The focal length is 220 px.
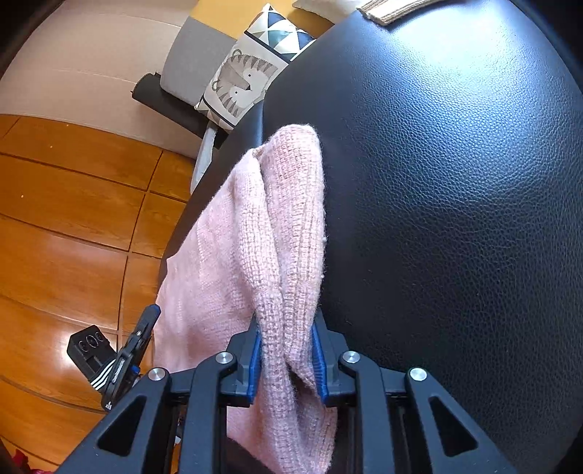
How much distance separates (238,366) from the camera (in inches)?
2.96

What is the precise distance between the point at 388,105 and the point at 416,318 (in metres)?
0.130

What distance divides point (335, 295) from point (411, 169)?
0.080 m

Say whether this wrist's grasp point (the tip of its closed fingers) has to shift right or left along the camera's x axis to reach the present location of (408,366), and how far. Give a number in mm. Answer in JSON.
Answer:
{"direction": "right", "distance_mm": 52}

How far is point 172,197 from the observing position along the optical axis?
3.720 ft

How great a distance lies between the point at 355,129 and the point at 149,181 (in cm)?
128.2

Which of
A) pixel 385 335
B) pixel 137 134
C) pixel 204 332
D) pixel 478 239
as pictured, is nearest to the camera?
pixel 478 239

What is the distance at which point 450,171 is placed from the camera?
0.079m

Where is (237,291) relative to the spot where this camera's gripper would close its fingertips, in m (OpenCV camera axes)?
(-0.032, -0.014, 0.007)

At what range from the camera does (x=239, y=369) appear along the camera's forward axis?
74 mm

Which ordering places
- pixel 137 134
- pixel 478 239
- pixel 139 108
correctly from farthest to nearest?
1. pixel 137 134
2. pixel 139 108
3. pixel 478 239

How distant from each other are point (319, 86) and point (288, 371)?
0.246 metres

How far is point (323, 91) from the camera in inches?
6.84

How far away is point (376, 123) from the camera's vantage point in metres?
0.119

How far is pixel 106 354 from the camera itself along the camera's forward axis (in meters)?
0.218

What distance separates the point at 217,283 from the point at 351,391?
0.123 metres

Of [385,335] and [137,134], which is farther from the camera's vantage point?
[137,134]

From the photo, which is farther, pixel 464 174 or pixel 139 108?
pixel 139 108

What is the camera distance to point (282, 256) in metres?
0.112

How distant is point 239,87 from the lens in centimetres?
58.8

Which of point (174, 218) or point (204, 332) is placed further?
point (174, 218)

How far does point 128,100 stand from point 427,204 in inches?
57.08

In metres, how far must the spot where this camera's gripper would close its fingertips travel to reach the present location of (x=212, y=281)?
0.069

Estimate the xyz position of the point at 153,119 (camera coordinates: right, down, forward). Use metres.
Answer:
(-0.777, -0.793, 0.965)

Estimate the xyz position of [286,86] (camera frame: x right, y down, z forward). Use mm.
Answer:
(0, -229, 243)

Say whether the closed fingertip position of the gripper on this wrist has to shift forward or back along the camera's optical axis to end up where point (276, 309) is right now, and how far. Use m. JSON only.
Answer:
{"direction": "back", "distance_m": 0.031}

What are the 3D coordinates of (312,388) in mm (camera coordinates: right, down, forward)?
(12, 60, 88)
